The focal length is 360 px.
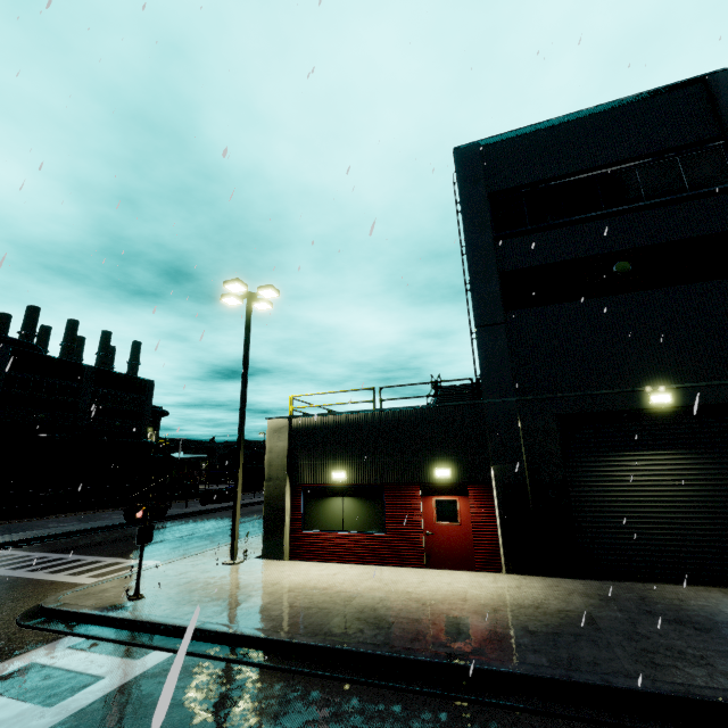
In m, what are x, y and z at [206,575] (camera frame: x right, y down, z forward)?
(-4.76, 6.37, 10.99)

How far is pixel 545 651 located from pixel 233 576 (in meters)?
8.51

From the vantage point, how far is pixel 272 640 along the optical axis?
668cm

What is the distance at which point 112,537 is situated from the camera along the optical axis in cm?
1958

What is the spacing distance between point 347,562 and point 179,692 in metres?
6.86

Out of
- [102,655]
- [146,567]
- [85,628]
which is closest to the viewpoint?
[102,655]

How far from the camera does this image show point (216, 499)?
36.8m

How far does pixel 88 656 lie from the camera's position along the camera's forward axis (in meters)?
6.80

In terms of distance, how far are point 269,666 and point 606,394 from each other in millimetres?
10709

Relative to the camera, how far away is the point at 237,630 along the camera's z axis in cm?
705

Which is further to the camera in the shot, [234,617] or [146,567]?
[146,567]

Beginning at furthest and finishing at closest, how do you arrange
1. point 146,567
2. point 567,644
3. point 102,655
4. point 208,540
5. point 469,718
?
1. point 208,540
2. point 146,567
3. point 102,655
4. point 567,644
5. point 469,718

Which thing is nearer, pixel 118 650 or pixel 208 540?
pixel 118 650

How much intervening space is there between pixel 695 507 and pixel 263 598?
11414mm

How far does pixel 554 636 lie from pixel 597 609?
1909 millimetres

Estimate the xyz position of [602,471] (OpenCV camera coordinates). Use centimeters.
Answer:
(689, 311, 1053)

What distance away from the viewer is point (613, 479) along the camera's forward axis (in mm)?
10391

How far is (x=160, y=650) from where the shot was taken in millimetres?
6938

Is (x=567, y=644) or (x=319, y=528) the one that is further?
(x=319, y=528)

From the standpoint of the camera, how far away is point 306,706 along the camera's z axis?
5.20 meters

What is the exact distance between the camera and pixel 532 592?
345 inches

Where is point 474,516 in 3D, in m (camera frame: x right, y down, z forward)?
(3.36, 4.63, 11.02)

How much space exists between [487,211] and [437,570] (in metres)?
12.1
